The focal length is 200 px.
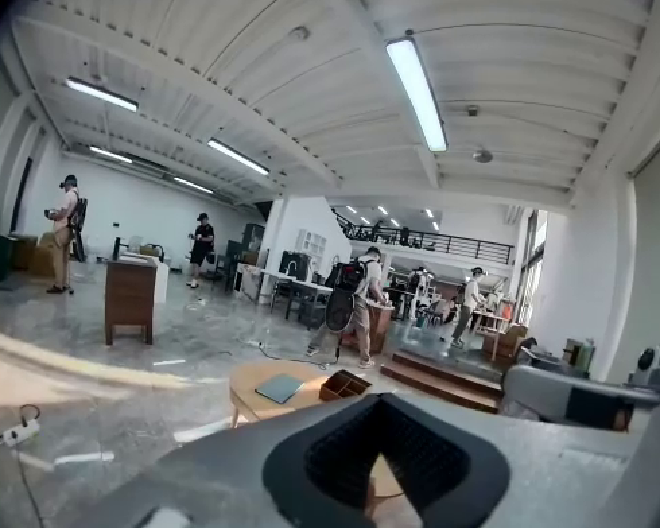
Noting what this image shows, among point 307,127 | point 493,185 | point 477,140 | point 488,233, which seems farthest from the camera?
point 488,233

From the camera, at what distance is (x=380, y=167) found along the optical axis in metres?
2.989

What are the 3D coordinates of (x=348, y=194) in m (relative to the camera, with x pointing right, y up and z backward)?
(0.306, 1.285, -3.703)

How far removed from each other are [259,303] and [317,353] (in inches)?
96.25

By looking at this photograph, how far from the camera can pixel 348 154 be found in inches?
113.74

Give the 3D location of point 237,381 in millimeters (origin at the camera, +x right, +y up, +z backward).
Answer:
(-456, -533, -848)

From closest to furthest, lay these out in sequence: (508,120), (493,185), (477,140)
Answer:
(508,120) → (477,140) → (493,185)

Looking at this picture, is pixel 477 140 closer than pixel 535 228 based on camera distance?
Yes

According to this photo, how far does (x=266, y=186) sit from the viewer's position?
15.034 feet

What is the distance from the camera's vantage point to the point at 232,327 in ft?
8.768

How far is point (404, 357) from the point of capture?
2.286 metres

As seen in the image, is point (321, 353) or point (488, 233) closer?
point (321, 353)

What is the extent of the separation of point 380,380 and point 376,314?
0.919 metres

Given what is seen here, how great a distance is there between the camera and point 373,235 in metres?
5.333

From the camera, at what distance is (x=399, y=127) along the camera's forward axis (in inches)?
79.86

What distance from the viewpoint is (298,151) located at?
3.039 m

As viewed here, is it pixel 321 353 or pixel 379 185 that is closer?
pixel 321 353

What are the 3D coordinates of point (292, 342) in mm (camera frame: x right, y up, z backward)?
(-530, -1056, -2661)

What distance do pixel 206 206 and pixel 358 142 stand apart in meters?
4.414

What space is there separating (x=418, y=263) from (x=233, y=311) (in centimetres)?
427.6

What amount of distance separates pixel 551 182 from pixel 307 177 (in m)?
3.935

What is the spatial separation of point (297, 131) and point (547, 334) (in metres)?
4.292

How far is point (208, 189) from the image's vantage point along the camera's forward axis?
4.993 meters
